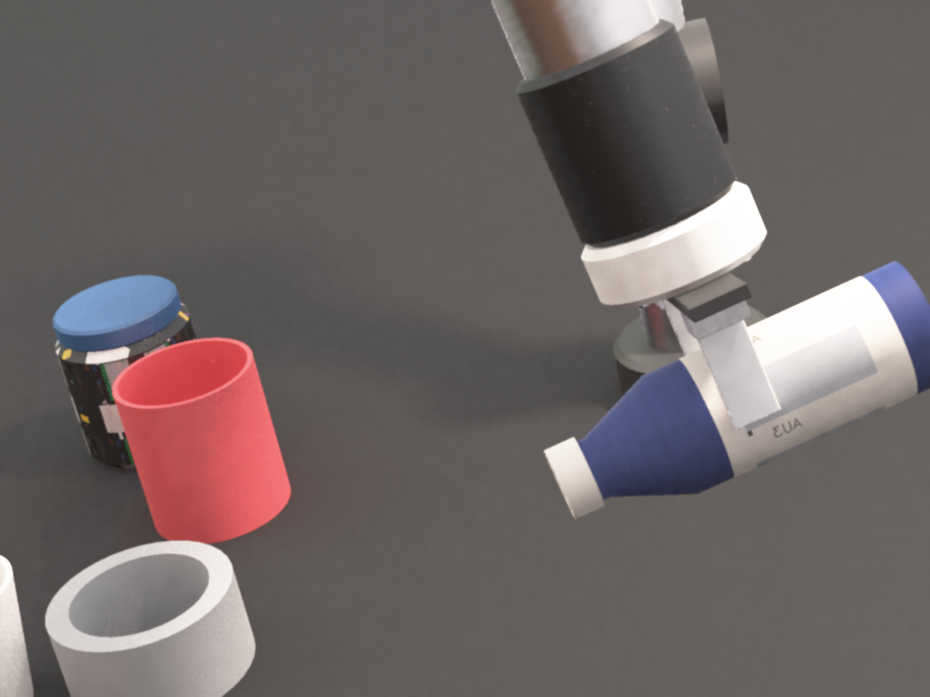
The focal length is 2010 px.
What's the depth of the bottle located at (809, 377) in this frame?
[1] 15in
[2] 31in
2

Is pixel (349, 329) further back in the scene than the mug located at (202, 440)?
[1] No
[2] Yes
2

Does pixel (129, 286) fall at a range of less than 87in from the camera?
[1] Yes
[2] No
1

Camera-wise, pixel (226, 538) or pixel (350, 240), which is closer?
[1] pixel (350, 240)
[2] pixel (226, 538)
2

